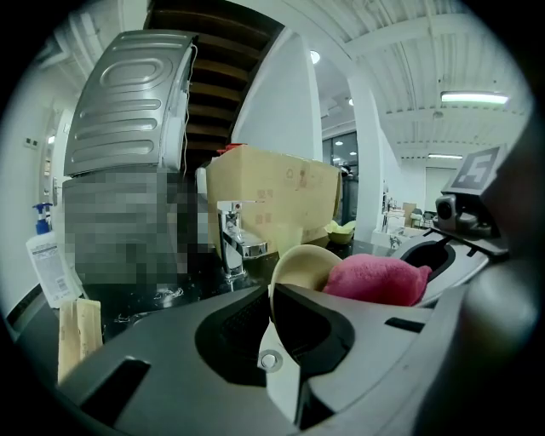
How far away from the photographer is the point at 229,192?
1.250 feet

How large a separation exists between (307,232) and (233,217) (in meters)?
0.366

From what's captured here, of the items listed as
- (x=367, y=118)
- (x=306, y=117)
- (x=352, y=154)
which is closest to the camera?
(x=306, y=117)

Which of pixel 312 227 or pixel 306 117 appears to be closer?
pixel 312 227

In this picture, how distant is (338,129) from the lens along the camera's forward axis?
3.430 m

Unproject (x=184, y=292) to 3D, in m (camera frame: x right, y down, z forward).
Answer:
(-0.173, 0.148, 0.203)

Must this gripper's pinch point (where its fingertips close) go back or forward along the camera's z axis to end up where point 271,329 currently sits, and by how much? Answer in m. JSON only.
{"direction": "forward", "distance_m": 0.051}

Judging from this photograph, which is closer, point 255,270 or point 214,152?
point 255,270

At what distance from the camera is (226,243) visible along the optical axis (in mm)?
254

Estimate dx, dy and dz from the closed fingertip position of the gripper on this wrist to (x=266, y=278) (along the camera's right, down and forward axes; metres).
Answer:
(-0.021, 0.086, 0.169)

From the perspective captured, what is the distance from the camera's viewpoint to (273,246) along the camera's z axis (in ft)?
1.408

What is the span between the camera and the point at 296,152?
86.5 centimetres

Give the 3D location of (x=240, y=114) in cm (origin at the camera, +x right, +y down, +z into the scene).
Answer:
(-42.7, -138.0, 142.7)

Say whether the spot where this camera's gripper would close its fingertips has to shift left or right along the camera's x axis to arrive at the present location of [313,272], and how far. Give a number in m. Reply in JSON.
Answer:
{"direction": "right", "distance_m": 0.040}

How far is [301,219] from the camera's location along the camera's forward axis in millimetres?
488

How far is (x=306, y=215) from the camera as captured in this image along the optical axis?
0.506 metres

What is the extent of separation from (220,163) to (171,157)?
0.251 m

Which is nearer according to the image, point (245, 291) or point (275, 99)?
point (245, 291)

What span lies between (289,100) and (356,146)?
378.5 cm

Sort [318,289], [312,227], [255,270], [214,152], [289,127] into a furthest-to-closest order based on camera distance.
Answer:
[214,152], [289,127], [312,227], [255,270], [318,289]

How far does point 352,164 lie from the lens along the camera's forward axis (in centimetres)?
358.4

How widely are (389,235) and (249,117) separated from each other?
188.0cm

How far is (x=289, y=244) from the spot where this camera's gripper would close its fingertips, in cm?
24.0

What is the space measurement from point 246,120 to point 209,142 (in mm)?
653

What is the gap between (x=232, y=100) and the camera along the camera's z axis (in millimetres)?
1163

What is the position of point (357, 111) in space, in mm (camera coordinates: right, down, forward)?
(979, -1232, 1071)

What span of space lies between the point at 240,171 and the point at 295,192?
0.203 m
